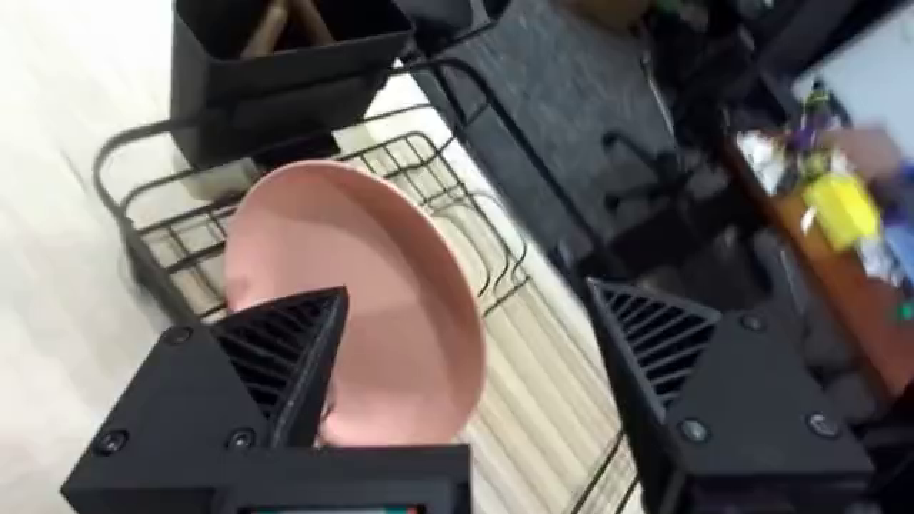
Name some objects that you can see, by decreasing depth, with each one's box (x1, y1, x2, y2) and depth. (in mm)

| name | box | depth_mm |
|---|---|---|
| black office chair | [753, 230, 884, 425] | 2302 |
| black office chair | [601, 53, 697, 216] | 2090 |
| yellow package | [803, 174, 880, 251] | 1140 |
| brown wooden desk | [723, 140, 914, 398] | 1081 |
| black wire dish rack | [93, 59, 637, 513] | 344 |
| black utensil holder | [171, 0, 413, 167] | 331 |

